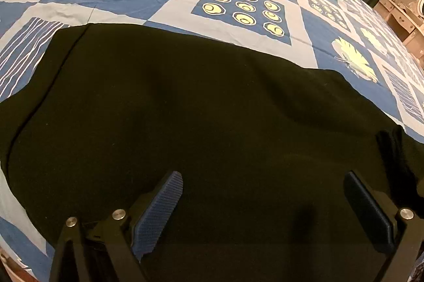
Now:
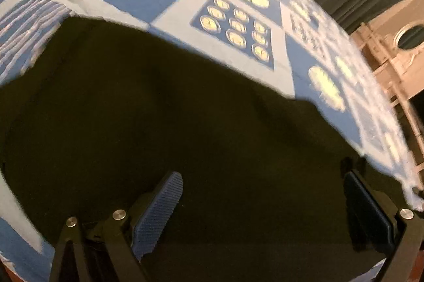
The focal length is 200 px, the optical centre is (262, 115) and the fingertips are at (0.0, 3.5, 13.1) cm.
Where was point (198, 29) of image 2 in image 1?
[201, 16]
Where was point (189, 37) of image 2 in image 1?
[191, 25]
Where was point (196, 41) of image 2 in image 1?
[198, 28]
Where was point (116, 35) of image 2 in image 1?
[110, 36]
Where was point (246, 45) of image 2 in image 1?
[257, 24]
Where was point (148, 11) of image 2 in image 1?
[146, 9]
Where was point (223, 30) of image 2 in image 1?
[229, 13]
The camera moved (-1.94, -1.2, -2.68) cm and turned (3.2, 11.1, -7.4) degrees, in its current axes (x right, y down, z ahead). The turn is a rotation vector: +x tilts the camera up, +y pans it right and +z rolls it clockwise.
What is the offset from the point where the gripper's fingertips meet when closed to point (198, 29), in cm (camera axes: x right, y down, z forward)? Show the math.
Match in image 1: (201, 16)
Lens distortion: significant, but it mostly cancels in the depth
Corrected for the turn = (201, 16) rotated by (-3.2, -11.1, 7.4) degrees = (172, 13)
Parallax in x = 172 - 198 = -26 px
Pixels from centre = 172 - 262 = -90 px
Depth = (focal length · move right - pixels from centre · move ahead) / parallax = (200 · (-1.94) - (-90) · (-2.68)) / (-26) = (-388 - 241.2) / (-26) = -629.2 / (-26) = 24.2 cm
Right of the camera ≈ -8.6 cm
Down from the camera ≈ -11.6 cm
Offset = (right, down, depth) - fingertips = (-8.6, -11.6, 24.2) - (0.0, 3.5, 13.1) = (-8.6, -15.1, 11.1) cm
Between the fingers? no
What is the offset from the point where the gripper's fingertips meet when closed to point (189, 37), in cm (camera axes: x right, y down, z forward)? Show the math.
Match in image 1: (191, 25)
Lens distortion: significant, but it mostly cancels in the depth
Corrected for the turn = (191, 25) rotated by (-3.2, -11.1, 7.4) degrees = (159, 20)
Parallax in x = 159 - 189 = -30 px
Pixels from centre = 159 - 262 = -103 px
Depth = (focal length · move right - pixels from centre · move ahead) / parallax = (200 · (-1.94) - (-103) · (-2.68)) / (-30) = (-388 - 276.04) / (-30) = -664.04 / (-30) = 22.1 cm
Right of the camera ≈ -9.0 cm
Down from the camera ≈ -9.7 cm
Offset = (right, down, depth) - fingertips = (-9.0, -9.7, 22.1) - (0.0, 3.5, 13.1) = (-9.0, -13.2, 9.0) cm
Between the fingers? no
